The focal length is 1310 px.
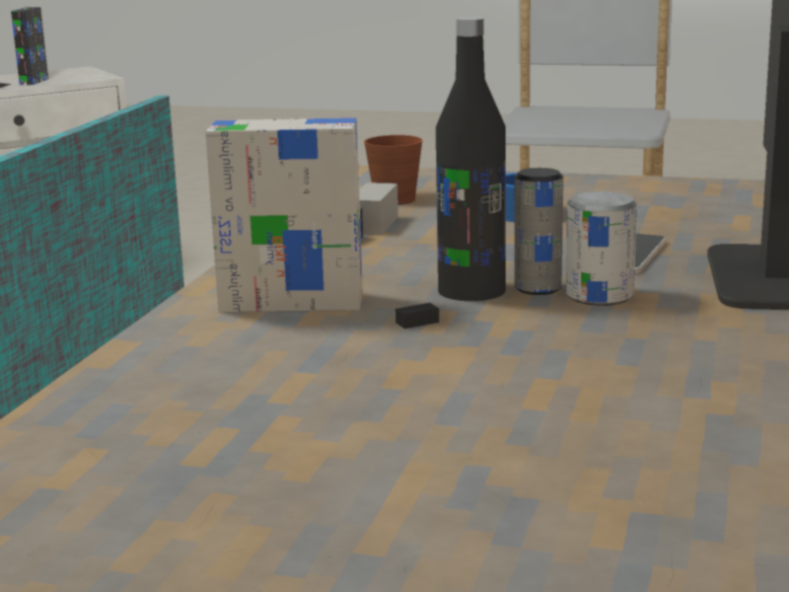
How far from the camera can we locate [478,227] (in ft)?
4.60

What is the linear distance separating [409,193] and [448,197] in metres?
0.44

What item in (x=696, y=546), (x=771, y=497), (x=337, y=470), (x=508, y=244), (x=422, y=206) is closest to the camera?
(x=696, y=546)

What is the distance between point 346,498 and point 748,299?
1.921 feet

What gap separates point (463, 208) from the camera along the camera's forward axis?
4.586 ft

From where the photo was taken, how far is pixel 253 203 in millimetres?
1376

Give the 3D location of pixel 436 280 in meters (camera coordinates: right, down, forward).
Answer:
(0.048, -0.018, 1.504)

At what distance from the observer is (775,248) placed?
1438 millimetres

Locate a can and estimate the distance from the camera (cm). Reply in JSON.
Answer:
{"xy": [538, 231], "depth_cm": 141.7}

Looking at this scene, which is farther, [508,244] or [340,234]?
[508,244]

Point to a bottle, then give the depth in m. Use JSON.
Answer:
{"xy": [470, 178], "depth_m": 1.386}

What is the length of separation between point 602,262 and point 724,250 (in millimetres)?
244

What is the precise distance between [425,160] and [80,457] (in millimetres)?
4222

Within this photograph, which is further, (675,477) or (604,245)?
(604,245)

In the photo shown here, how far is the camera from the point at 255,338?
1.33 m

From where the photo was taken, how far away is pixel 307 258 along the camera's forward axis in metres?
1.39

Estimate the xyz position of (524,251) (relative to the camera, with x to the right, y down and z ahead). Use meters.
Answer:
(0.142, -0.049, 1.430)

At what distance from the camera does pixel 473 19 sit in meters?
1.36

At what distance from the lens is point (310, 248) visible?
1389 mm
